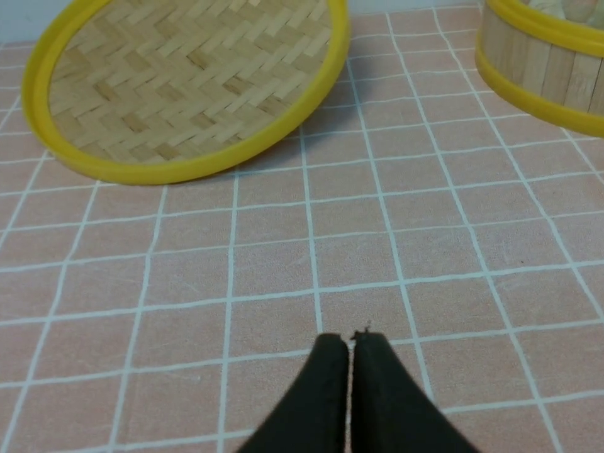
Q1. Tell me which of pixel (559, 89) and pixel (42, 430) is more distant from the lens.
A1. Pixel (559, 89).

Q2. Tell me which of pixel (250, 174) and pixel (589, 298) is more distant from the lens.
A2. Pixel (250, 174).

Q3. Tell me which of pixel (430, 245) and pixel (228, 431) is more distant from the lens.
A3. Pixel (430, 245).

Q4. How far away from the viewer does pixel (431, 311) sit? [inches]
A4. 11.4 inches.

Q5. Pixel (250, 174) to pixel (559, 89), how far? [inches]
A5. 8.9 inches.

